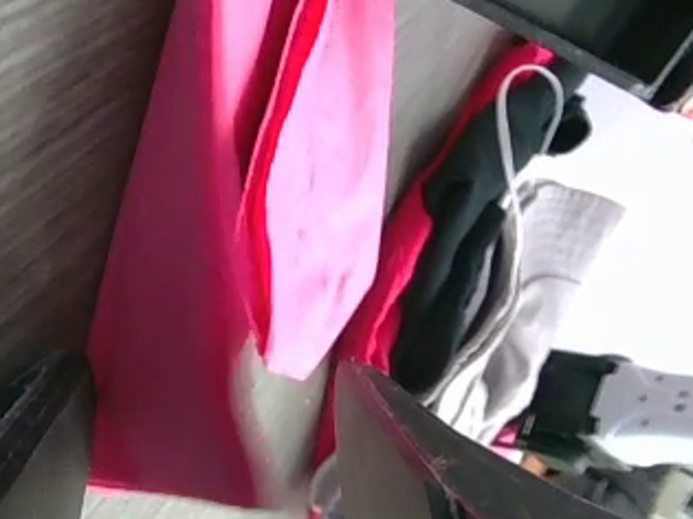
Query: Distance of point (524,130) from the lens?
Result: Maybe 41.8 cm.
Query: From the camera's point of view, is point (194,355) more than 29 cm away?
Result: no
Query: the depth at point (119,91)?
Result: Close to 13.3 cm.
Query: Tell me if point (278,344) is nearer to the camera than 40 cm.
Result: yes
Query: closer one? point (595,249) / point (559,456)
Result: Point (595,249) sits closer.
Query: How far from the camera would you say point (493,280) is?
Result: Somewhere near 39.2 cm.
